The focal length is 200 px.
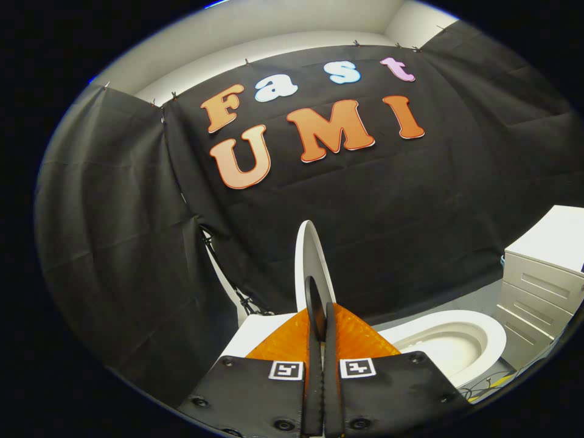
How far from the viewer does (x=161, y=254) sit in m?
0.835

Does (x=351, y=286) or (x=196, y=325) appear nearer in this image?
(x=196, y=325)

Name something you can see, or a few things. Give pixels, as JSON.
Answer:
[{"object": "white toilet lid", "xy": [309, 255]}, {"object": "open bowl", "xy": [444, 347]}, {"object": "white drawer cabinet", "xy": [547, 286]}]

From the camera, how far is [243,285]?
3.871 feet

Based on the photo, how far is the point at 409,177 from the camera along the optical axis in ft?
2.823

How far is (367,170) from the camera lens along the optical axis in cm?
89.5

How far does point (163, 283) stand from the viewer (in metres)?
0.776

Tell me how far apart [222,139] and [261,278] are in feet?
3.171

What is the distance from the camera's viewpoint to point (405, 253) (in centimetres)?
93.3

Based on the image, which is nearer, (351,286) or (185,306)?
(185,306)

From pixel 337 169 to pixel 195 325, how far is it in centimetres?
116.0

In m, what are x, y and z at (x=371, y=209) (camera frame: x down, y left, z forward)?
(-0.056, -0.391, 0.924)

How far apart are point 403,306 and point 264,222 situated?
1.045 metres

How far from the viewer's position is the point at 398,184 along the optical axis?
877mm

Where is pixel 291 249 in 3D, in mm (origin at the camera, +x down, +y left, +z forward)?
(187, 7, 1050)

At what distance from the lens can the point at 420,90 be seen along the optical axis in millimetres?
762

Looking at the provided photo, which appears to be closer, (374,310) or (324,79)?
(324,79)

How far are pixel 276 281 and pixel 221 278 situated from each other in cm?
34.4
